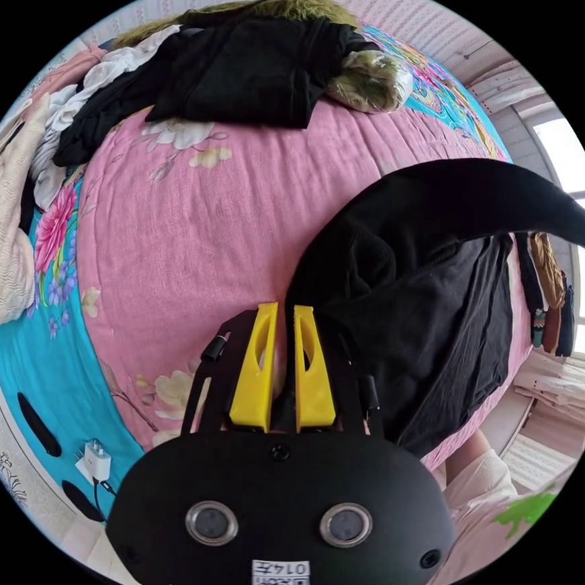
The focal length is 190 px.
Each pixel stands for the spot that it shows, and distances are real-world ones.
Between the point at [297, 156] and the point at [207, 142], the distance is 11.8 cm.
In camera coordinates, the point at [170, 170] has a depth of 17.4 cm.
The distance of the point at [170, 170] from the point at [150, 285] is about 14.2 cm.
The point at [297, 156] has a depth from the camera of 20.6 cm.
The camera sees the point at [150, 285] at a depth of 17.0 cm.
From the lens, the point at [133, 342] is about 16.5 cm away.
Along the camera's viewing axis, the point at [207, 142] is 18.4 cm out.
